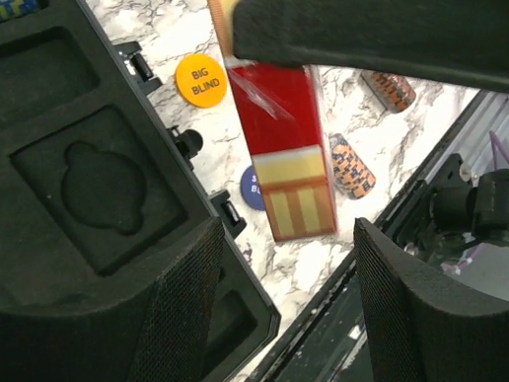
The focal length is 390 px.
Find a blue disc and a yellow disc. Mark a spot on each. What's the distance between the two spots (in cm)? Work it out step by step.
Blue disc: at (250, 191), depth ≈ 37.7 cm
Yellow disc: at (199, 75), depth ≈ 35.0 cm
Difference in the image plane ≈ 11.4 cm
Depth difference = 37.7 - 35.0 = 2.7 cm
Distance = √(difference in the image plane² + depth difference²) = √(11.4² + 2.7²) = 11.7 cm
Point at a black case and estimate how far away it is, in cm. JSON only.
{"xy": [70, 121], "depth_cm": 23.2}
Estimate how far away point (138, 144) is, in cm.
26.2
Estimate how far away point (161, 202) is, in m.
0.272
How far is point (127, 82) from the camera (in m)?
0.252
